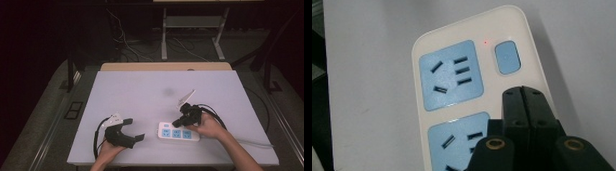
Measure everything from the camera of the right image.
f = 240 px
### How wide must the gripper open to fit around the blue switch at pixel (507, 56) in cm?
1.2

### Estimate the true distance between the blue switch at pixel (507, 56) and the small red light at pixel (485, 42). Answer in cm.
1.5

